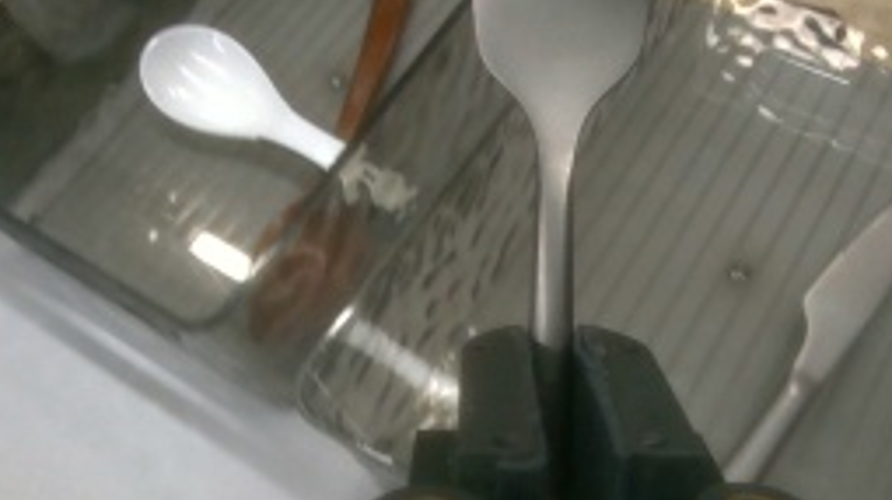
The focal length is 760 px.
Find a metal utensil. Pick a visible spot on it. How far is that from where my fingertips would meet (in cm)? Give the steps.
Where the fingertips would meet: at (541, 380), depth ≈ 11.2 cm
Metal utensil: at (841, 302), depth ≈ 26.4 cm
Ahead = object depth − fingertip depth = 26.4 − 11.2 = 15.2 cm
Right of the fingertips ≈ 11.6 cm
Down from the fingertips ≈ -1.8 cm
Distance = √(ahead² + right² + down²) = √(15.2² + 11.6² + (-1.8)²) = 19.2 cm
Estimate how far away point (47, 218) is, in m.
0.310
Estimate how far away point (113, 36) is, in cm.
31.3
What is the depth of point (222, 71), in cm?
30.8
